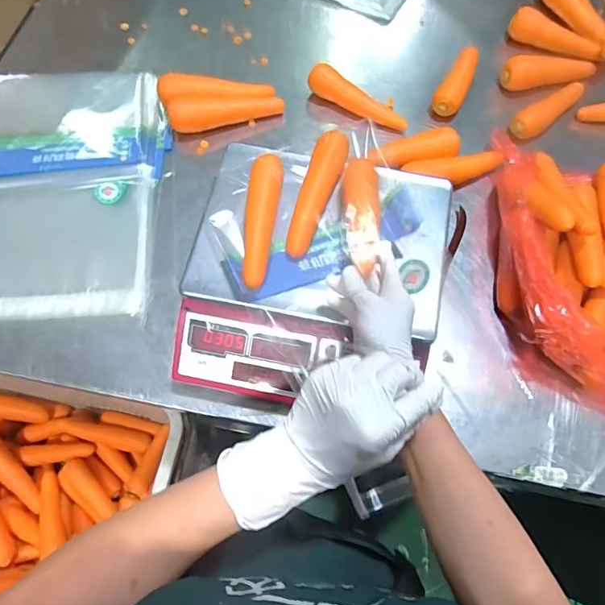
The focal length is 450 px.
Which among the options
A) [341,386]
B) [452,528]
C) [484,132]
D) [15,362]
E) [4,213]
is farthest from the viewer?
[484,132]

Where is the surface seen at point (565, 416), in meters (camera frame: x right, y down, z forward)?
(0.337, 0.147, 0.571)

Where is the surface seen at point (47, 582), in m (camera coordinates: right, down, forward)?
(-0.172, 0.189, 0.303)

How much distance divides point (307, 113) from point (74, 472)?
0.818m

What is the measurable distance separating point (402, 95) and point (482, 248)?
30.6 centimetres

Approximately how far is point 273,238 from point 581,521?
1092 millimetres

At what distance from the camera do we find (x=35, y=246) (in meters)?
0.645

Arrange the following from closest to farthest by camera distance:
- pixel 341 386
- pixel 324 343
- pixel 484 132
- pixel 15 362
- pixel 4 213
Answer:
pixel 341 386 → pixel 324 343 → pixel 15 362 → pixel 4 213 → pixel 484 132

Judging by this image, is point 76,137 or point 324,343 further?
point 76,137

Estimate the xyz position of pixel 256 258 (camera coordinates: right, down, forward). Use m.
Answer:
(-0.053, -0.051, 0.517)

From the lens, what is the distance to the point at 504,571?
0.327 metres

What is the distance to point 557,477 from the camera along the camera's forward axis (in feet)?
1.791

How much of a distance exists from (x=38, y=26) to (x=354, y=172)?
680 mm

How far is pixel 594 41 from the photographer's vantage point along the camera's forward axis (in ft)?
2.547

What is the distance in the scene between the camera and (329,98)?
727mm

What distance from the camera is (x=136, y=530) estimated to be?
31.3 centimetres

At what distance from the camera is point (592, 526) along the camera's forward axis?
1096 mm

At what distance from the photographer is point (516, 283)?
0.597 metres

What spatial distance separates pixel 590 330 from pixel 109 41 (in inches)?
35.02

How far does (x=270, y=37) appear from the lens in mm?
800

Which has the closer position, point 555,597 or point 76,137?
point 555,597

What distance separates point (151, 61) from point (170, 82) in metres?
0.125

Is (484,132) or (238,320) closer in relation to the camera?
(238,320)
